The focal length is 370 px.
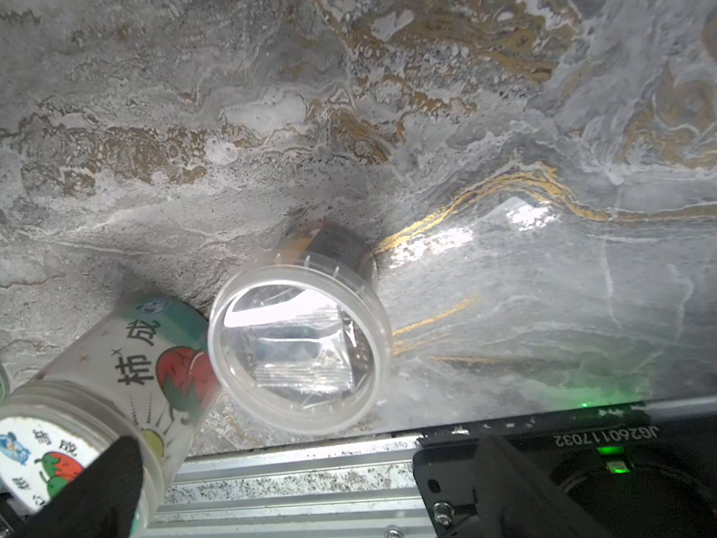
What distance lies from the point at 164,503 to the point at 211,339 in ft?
0.80

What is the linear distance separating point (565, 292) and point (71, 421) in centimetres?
22.0

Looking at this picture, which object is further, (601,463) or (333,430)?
(601,463)

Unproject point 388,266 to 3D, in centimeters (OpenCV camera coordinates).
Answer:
(1.4, -0.2, 18.9)

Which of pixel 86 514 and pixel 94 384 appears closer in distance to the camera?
pixel 86 514

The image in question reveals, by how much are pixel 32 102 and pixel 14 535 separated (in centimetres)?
20.4

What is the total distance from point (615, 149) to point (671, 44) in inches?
1.39

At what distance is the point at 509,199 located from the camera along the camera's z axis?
170 mm

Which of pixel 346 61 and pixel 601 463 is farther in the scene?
pixel 601 463

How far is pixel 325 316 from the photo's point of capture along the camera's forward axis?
13.5 centimetres

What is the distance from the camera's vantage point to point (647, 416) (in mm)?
207

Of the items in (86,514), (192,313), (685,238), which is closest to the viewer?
(86,514)

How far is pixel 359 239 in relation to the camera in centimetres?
18.4

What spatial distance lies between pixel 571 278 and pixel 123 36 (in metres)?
0.23

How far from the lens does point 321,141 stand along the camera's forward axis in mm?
167

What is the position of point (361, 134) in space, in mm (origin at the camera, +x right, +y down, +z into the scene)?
(1, -56, 164)

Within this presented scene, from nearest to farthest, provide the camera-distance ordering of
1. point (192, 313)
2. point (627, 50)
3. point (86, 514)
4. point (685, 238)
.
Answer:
point (86, 514)
point (627, 50)
point (685, 238)
point (192, 313)

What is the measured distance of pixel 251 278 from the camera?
13.0cm

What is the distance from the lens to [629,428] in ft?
0.68

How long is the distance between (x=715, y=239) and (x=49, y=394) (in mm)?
280

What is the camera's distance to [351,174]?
0.565 feet

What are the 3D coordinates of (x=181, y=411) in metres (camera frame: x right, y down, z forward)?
(-0.090, 0.067, 0.183)

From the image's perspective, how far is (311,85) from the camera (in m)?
0.16
